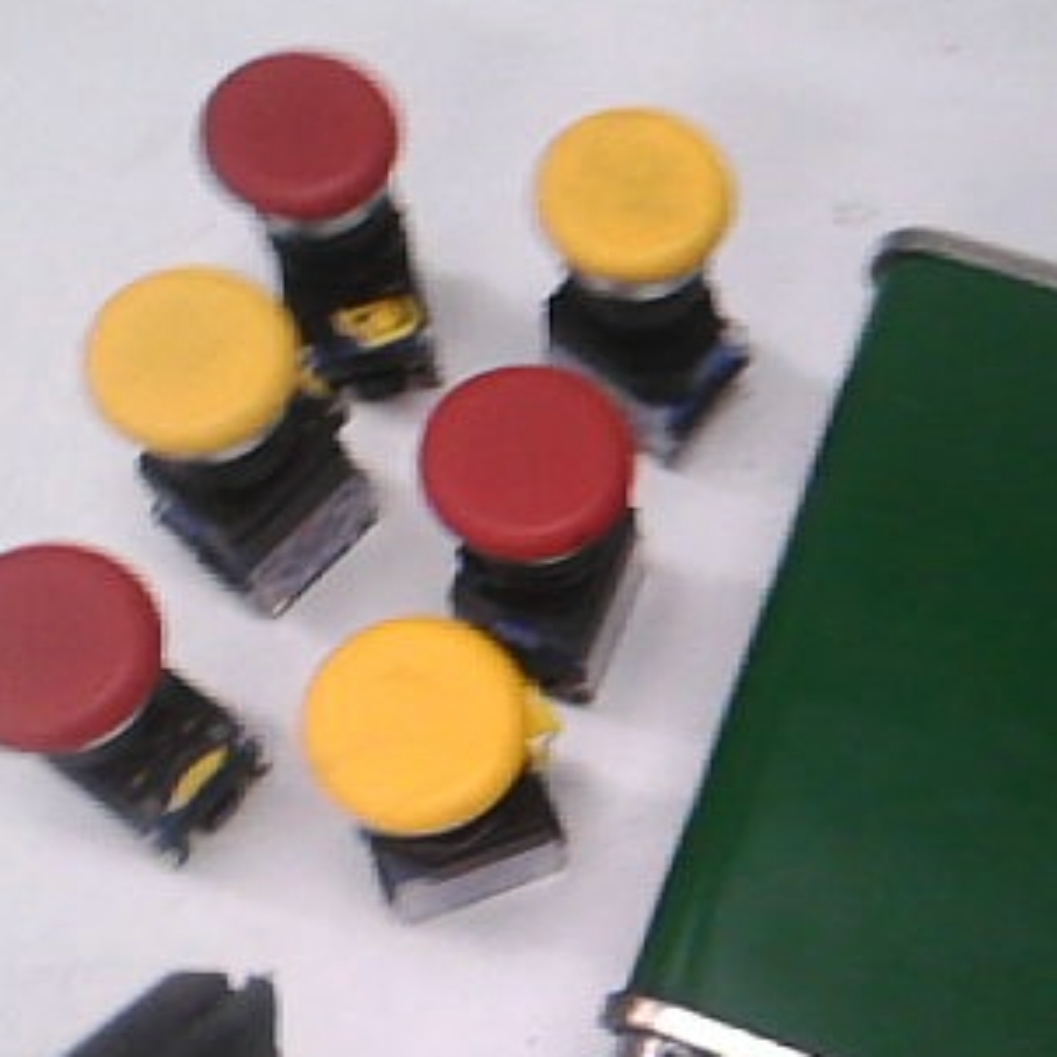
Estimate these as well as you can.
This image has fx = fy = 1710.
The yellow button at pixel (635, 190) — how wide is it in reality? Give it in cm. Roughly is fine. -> Around 4 centimeters
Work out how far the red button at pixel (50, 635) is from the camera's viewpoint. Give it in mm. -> Around 286 millimeters
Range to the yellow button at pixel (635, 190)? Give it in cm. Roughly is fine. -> Around 32 centimeters
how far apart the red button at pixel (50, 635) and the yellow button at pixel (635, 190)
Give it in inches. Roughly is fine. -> Around 5 inches
